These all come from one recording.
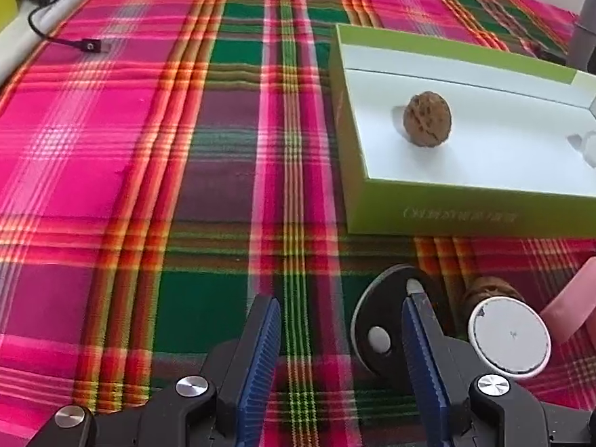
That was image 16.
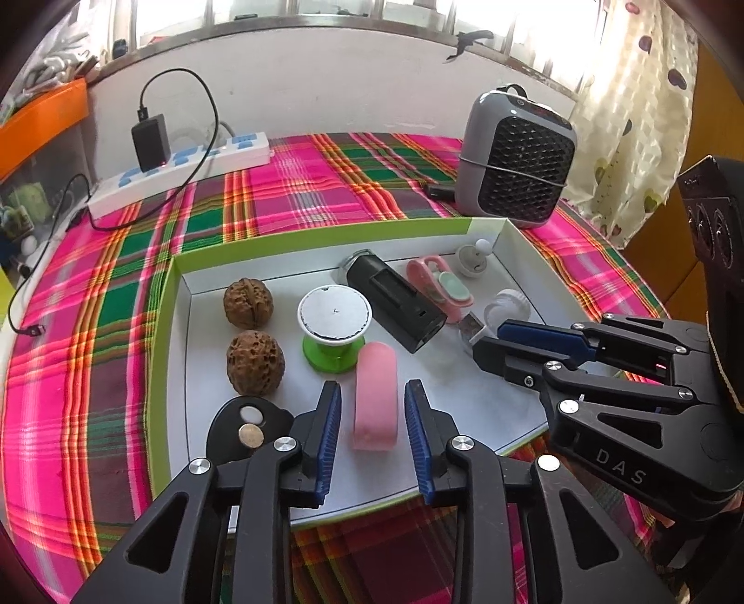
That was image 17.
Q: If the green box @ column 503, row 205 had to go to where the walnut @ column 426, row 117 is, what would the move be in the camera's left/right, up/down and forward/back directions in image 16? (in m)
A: left by 0.027; up by 0.048; forward by 0.043
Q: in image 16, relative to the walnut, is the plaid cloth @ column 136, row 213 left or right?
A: left
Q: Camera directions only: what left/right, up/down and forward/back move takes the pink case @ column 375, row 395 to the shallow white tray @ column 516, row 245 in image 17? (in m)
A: right by 0.110; up by 0.085; forward by 0.090
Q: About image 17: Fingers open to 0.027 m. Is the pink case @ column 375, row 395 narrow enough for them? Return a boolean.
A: True
